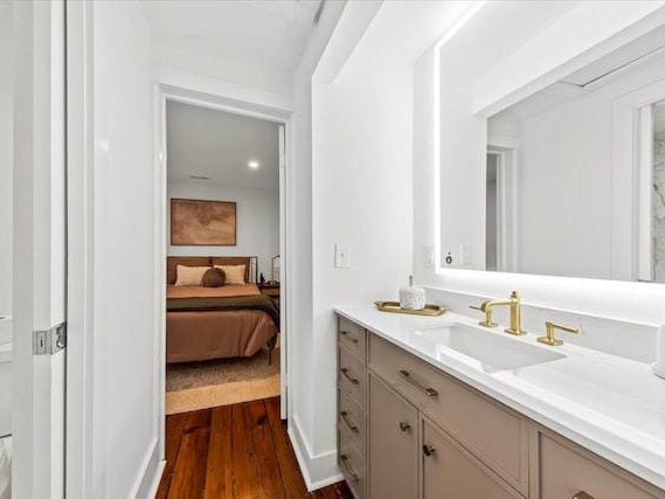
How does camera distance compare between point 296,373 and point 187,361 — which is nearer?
point 296,373

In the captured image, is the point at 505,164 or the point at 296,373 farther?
the point at 296,373

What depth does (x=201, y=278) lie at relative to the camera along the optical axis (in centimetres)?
443

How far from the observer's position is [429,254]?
1634 mm

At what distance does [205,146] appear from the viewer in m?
3.38

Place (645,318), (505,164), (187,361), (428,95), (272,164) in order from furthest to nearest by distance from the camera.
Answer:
(272,164), (187,361), (428,95), (505,164), (645,318)

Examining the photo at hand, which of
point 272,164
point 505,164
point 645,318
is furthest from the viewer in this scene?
point 272,164

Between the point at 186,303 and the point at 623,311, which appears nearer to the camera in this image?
the point at 623,311

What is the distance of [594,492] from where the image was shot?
0.48 metres

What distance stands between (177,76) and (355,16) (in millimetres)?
1102

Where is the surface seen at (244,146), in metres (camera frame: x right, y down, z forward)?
(-1.07, -1.24, 3.39)

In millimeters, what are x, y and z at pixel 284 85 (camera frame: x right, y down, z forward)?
(-327, -1086, 1883)

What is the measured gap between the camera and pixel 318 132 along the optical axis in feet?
4.94

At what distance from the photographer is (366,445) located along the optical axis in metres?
1.21

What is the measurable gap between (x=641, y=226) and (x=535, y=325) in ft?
1.41

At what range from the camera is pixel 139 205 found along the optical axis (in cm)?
134

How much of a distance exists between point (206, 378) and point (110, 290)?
204 cm

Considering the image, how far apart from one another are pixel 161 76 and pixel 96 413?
1.68 m

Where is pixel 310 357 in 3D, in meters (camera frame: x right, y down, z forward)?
(-0.13, 0.58, 1.53)

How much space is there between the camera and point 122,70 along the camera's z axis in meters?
1.06

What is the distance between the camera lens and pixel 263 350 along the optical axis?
11.3 feet

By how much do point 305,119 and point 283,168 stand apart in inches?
19.2

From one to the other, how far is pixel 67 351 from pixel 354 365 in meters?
1.04
